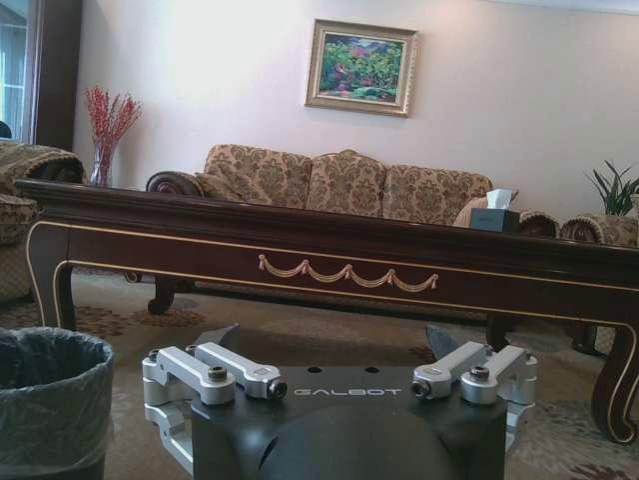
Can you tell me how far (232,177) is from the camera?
2297 millimetres

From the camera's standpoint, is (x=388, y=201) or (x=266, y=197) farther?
(x=388, y=201)

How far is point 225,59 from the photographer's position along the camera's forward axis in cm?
303.7

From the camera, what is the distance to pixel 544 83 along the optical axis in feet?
9.837

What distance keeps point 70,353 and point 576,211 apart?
3.396m

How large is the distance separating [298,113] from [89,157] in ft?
5.542

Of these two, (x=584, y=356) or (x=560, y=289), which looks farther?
(x=584, y=356)

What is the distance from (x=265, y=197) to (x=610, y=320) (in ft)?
5.910

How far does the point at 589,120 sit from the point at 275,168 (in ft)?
8.062

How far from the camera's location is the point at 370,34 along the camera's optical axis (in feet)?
9.816

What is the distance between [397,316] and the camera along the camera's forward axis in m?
2.199

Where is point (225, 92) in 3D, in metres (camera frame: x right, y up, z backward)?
(-0.697, 1.172, -3.052)

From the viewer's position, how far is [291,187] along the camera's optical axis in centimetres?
275.0

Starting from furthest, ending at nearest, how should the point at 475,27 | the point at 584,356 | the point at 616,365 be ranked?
the point at 475,27 → the point at 584,356 → the point at 616,365

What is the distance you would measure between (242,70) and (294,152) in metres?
0.753

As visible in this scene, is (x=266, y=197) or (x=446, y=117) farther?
(x=446, y=117)

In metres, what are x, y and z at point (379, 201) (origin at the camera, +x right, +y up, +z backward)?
(0.462, 0.290, -2.770)

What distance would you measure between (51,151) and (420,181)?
7.080 ft

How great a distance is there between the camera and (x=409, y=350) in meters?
1.610

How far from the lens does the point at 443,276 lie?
3.259ft

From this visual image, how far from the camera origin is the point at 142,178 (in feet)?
10.144

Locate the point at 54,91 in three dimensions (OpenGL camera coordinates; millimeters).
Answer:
(-1881, 1093, -2810)

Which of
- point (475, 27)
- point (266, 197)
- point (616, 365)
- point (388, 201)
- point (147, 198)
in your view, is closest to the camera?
point (147, 198)
